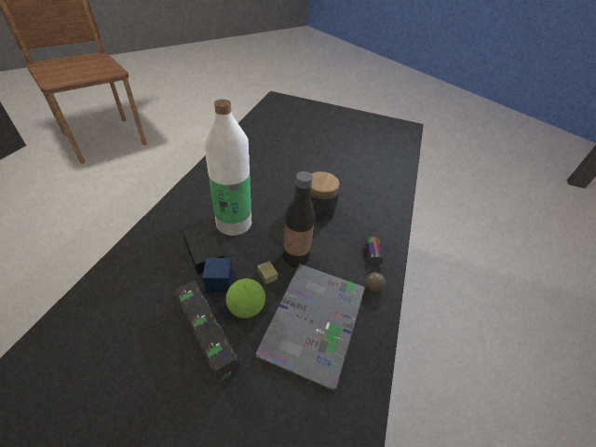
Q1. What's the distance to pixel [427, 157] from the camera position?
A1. Pixel [427, 157] has a depth from the camera of 230.4 cm.

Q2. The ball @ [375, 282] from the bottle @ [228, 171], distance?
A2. The segment joining the ball @ [375, 282] and the bottle @ [228, 171] has a length of 37.7 cm.

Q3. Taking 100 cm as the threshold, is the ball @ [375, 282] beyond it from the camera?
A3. No

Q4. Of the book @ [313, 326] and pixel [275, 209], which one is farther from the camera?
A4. As for pixel [275, 209] and the book @ [313, 326], the farther away is pixel [275, 209].

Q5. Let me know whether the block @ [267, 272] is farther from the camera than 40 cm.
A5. Yes

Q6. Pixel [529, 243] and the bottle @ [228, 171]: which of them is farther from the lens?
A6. Out of pixel [529, 243] and the bottle @ [228, 171], the one further from the camera is pixel [529, 243].

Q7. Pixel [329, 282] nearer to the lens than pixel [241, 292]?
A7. No

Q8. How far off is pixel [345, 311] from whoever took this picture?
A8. From the viewpoint of this photo, pixel [345, 311] is 64.4 cm away.

